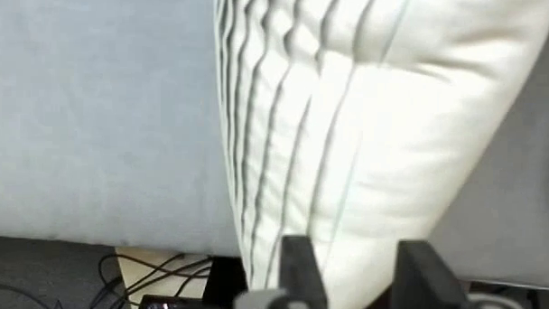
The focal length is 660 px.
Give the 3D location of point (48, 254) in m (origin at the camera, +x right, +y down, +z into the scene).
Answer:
(-0.510, 0.224, 1.445)

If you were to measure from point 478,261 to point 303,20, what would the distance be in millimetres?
458

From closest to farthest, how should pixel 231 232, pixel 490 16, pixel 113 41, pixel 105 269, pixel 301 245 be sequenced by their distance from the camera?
pixel 301 245 → pixel 490 16 → pixel 113 41 → pixel 231 232 → pixel 105 269

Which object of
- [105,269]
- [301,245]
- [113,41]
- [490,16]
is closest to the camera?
[301,245]

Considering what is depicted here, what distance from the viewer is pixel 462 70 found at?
275 millimetres

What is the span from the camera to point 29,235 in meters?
0.729

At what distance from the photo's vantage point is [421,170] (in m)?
0.285

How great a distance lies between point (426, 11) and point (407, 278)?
0.431ft

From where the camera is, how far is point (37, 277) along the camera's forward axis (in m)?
1.494

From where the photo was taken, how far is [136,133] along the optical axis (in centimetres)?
61.9

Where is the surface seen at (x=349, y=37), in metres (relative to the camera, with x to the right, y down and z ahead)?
(0.029, -0.045, 0.267)

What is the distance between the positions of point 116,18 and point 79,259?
1.001m

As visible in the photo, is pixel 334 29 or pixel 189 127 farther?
pixel 189 127

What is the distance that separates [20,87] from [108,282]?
947mm

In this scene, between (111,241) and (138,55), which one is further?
(111,241)

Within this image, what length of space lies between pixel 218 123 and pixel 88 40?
0.133 m

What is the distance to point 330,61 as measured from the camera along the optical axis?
0.275 meters

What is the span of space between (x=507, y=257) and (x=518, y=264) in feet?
0.050

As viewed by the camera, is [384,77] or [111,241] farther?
[111,241]

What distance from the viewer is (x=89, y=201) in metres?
0.677

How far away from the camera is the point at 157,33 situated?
556 mm

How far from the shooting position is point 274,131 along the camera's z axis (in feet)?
0.955

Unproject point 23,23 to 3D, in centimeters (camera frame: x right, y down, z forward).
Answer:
(-21.4, -11.1, 56.1)
